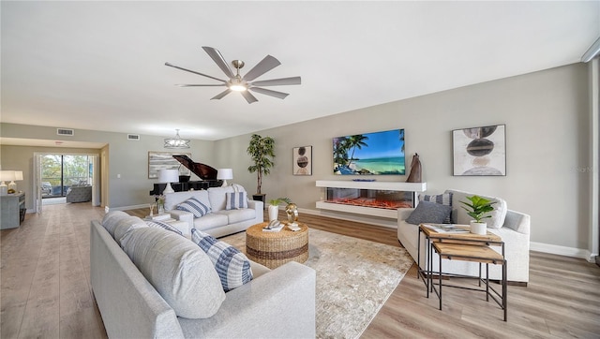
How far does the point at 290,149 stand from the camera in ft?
20.7

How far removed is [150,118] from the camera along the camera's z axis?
5359mm

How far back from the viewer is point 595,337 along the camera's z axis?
157 centimetres

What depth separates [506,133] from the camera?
10.9 ft

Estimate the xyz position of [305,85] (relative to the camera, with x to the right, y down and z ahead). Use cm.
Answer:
(8, -136, 354)

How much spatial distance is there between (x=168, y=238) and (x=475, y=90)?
4.58 meters

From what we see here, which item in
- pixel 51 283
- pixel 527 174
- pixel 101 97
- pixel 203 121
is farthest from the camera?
pixel 203 121

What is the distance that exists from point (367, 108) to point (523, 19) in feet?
9.23

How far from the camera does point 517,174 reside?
3.26 metres

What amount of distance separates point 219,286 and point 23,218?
7938mm

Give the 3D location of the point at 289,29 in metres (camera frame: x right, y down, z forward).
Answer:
(-0.10, -1.36, 2.12)

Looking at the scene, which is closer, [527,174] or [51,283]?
[51,283]

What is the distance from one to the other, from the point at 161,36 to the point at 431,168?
14.5 feet

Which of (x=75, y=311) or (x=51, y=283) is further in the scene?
(x=51, y=283)

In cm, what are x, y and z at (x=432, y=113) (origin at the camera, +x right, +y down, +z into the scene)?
(241, -102, 397)

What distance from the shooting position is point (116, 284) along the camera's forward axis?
3.84 feet

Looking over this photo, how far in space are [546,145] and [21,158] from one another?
1267 centimetres

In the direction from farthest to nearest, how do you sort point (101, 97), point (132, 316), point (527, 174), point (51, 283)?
1. point (101, 97)
2. point (527, 174)
3. point (51, 283)
4. point (132, 316)

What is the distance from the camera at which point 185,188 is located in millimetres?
6086

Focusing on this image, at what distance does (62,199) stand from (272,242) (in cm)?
1148

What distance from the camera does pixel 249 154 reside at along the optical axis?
7.51 m

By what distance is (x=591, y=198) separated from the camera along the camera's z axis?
2.77 m

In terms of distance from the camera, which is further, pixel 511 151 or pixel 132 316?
pixel 511 151
